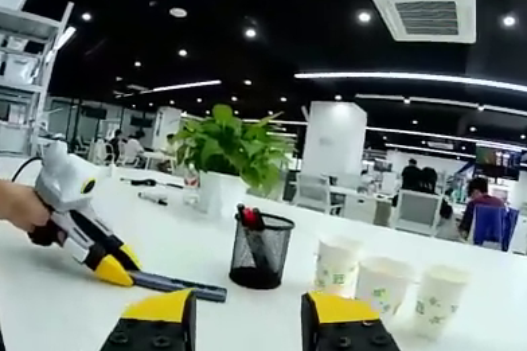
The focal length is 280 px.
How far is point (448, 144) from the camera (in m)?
4.509
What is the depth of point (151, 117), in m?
5.256
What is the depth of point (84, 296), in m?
0.262
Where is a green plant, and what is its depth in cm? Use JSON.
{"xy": [225, 144], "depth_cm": 79.9}
